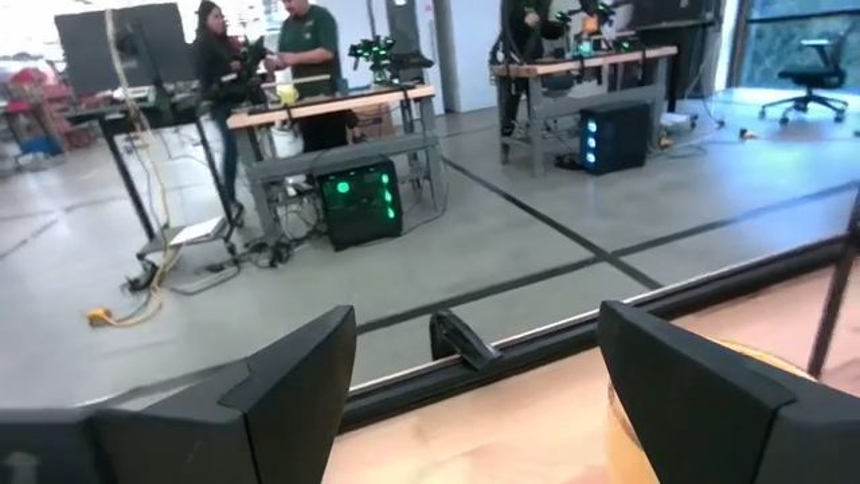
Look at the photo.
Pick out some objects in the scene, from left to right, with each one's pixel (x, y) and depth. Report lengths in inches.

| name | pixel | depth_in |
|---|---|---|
| black standing desk | [114, 120] | 93.1 |
| black monitor | [151, 42] | 89.2 |
| yellow cup | [288, 94] | 108.9 |
| wooden workbench | [315, 105] | 100.7 |
| black computer tower | [362, 205] | 103.0 |
| wooden workbench | [551, 422] | 11.6 |
| wooden workbench | [601, 59] | 123.7 |
| black computer tower | [614, 137] | 127.9 |
| yellow cup | [626, 461] | 6.9 |
| black office chair | [828, 75] | 157.4 |

